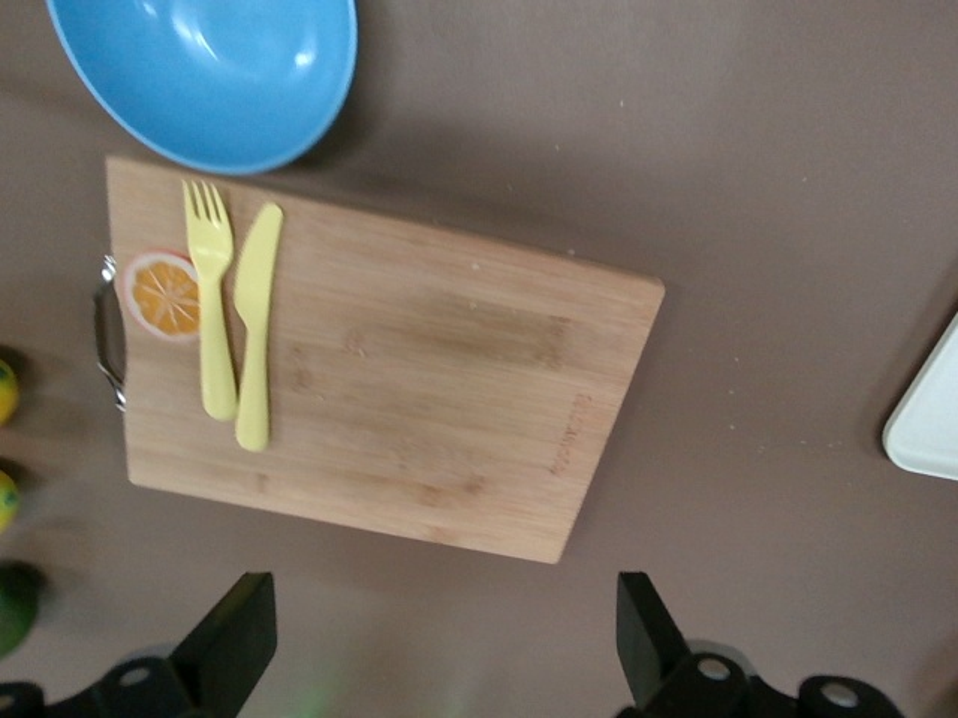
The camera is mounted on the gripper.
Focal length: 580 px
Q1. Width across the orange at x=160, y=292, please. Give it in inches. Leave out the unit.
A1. 1.8

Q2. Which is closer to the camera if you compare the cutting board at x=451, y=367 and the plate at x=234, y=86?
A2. plate

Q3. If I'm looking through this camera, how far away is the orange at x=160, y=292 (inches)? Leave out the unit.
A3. 13.8

